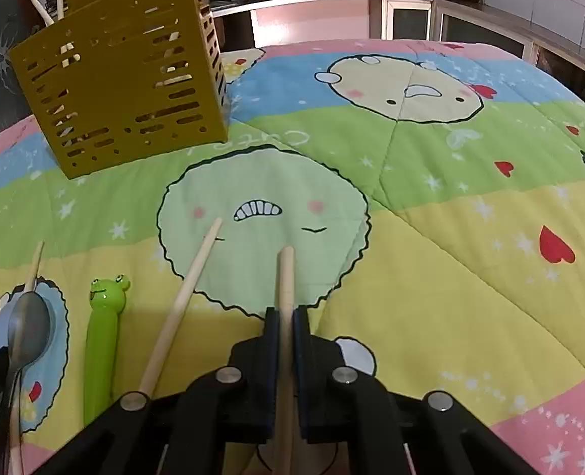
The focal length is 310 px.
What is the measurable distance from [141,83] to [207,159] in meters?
0.07

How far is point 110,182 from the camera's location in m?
0.20

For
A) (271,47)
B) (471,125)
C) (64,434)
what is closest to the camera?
(64,434)

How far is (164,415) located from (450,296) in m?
0.12

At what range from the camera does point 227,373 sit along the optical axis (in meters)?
0.08

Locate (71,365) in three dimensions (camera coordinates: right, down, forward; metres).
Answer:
(-0.105, 0.062, 0.111)

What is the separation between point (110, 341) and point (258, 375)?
0.08m

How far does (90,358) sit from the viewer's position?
0.11 m

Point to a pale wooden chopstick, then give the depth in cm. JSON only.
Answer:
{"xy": [285, 276], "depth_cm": 13.4}

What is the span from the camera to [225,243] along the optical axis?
151 mm

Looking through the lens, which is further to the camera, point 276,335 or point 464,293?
point 464,293

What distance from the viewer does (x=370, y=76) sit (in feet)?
0.85

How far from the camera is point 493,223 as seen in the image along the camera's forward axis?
0.14 m

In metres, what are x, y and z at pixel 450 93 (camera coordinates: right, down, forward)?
(0.143, -0.129, 0.231)

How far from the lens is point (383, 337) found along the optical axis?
0.378ft

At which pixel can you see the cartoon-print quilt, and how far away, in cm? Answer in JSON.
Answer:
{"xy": [458, 256], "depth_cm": 13.3}

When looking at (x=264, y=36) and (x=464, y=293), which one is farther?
(x=264, y=36)

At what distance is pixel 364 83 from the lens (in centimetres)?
25.0

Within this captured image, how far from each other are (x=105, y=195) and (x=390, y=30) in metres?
1.40
